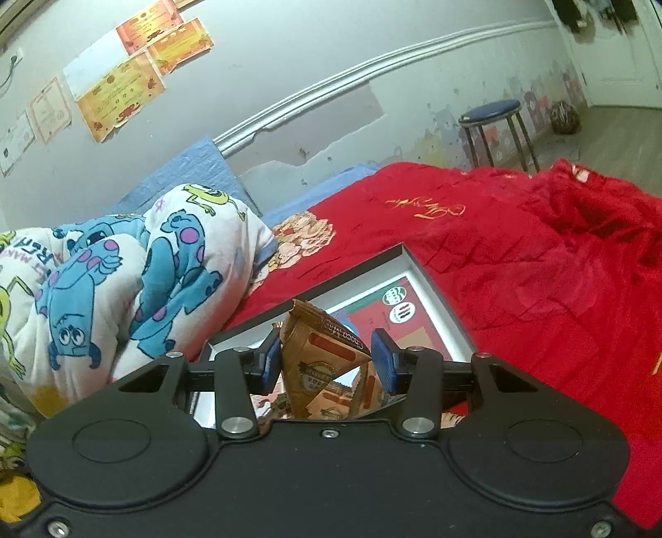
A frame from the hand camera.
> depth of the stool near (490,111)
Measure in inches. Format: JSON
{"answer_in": 41.2}
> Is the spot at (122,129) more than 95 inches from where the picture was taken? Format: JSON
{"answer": false}
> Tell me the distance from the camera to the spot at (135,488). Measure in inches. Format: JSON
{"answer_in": 1.3}
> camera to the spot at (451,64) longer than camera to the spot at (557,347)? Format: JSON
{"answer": true}
